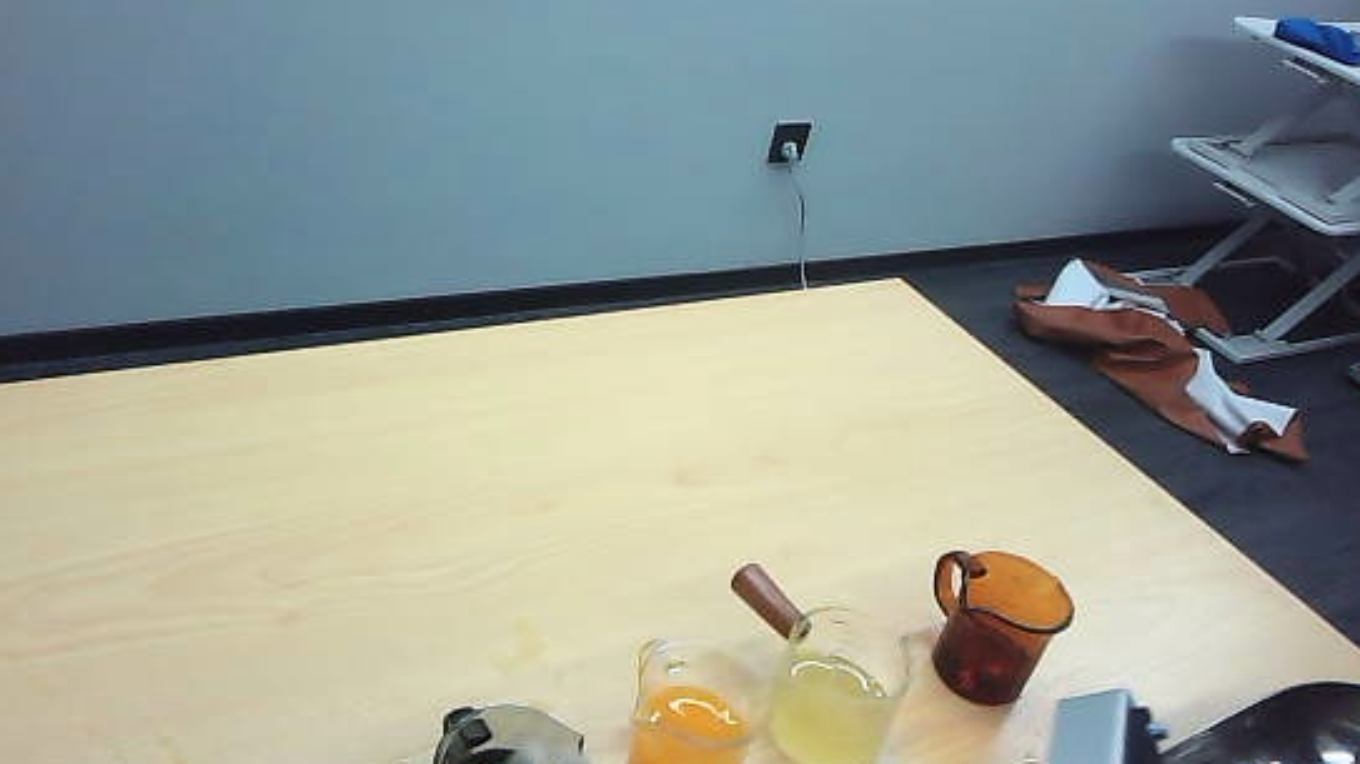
**Question:** I'd like to know the width of the cup at 1005,604. Answer in inches.
**Answer:** 2.3 in.

